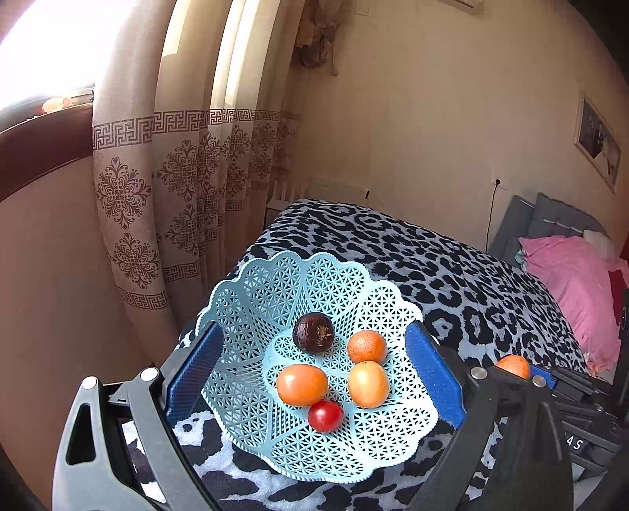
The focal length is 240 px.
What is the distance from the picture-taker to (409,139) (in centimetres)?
137.7

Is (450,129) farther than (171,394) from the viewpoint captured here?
Yes

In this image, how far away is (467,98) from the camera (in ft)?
3.67

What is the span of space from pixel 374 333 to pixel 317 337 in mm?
55

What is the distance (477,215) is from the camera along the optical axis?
148.6 centimetres

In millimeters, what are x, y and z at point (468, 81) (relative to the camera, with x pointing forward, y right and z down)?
(1044, 1060, -1198)

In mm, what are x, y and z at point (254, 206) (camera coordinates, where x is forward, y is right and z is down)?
(1284, -317, -284)

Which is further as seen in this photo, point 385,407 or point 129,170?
point 129,170

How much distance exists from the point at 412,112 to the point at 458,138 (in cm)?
37.1

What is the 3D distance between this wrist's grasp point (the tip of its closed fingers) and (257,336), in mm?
109

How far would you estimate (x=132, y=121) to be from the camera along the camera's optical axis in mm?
287

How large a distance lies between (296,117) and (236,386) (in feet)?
5.30

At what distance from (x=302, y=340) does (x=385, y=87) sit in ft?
5.34

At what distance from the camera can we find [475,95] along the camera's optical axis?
42.74 inches

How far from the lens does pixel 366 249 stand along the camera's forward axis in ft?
1.33

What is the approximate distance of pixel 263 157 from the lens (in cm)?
118.4

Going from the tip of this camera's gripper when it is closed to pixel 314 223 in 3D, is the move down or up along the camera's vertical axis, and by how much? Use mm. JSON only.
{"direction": "up", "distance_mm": 96}

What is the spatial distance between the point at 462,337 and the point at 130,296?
27.95 inches

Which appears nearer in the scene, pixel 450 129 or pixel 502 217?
pixel 450 129

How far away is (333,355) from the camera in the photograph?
23.0 centimetres

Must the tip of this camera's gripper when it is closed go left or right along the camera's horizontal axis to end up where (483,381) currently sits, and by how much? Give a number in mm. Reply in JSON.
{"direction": "right", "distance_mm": 61}

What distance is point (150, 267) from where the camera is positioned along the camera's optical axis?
45.8 cm

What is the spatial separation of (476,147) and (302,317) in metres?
1.77

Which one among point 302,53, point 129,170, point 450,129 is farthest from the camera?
point 450,129

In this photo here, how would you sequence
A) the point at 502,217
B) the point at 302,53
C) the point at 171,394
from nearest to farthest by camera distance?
the point at 171,394 → the point at 302,53 → the point at 502,217

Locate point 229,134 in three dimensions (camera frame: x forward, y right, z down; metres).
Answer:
(0.732, -0.288, -0.432)

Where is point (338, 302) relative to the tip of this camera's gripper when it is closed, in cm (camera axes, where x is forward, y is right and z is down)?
(13.6, 3.0, 1.4)
